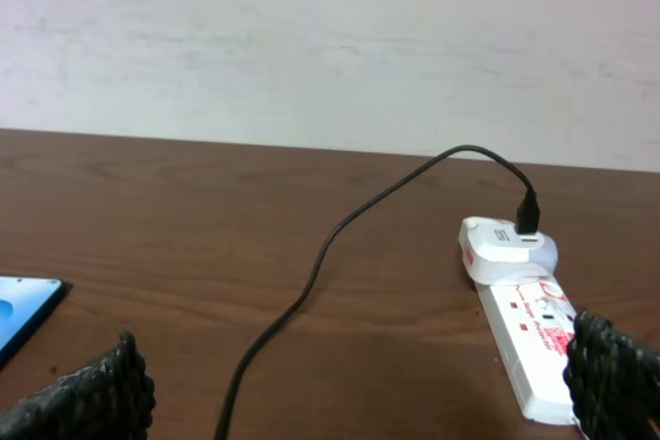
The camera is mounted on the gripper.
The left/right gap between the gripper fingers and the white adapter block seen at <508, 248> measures 0.124 m right.
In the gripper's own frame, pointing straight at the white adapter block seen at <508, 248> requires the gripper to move down.
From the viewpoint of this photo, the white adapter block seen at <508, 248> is 0.328 m away.
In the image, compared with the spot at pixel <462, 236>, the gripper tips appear lower.
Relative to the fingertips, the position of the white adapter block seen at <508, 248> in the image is higher.
